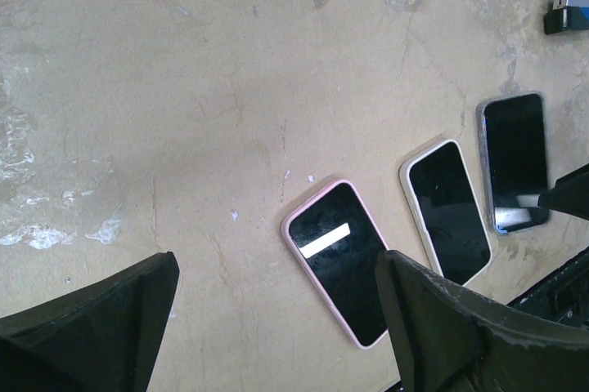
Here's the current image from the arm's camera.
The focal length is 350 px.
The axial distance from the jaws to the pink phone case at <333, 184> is 0.126 m.
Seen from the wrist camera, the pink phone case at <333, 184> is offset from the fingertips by 0.039 m right.
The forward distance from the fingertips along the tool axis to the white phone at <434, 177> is 0.163 m.
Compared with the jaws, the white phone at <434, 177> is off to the right.
